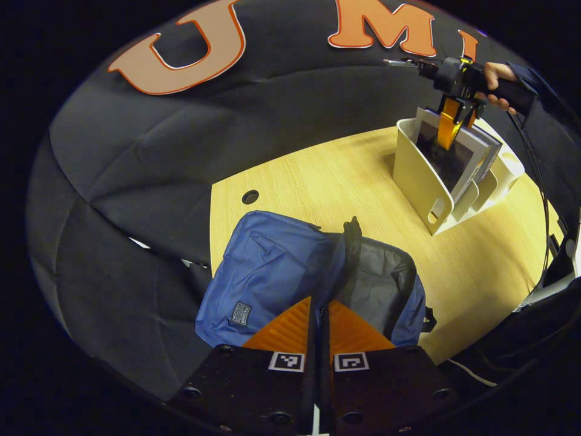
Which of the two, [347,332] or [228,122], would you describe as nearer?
[347,332]

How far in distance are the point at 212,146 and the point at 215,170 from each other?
0.11m

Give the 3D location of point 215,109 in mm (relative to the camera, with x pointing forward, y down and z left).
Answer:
(390, -306, 200)

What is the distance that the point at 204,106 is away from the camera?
1.212 feet

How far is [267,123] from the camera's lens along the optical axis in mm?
487

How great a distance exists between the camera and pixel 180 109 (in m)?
0.35

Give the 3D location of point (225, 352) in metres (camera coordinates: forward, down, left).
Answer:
(0.066, 0.070, 0.033)

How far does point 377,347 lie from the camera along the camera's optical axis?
7.1 cm

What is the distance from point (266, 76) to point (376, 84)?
0.928ft

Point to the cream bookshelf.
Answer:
(421, 172)

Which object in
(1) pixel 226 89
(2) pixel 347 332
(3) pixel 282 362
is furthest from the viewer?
(1) pixel 226 89

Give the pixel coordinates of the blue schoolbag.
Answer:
(278, 272)

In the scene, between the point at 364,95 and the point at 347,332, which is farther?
the point at 364,95

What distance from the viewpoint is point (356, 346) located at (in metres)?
0.07

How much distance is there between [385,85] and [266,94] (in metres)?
0.31

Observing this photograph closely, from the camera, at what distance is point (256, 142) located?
0.54m

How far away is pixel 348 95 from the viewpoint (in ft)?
1.34

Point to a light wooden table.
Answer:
[351,181]

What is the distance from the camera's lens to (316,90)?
0.40m

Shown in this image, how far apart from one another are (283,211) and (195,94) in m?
0.42
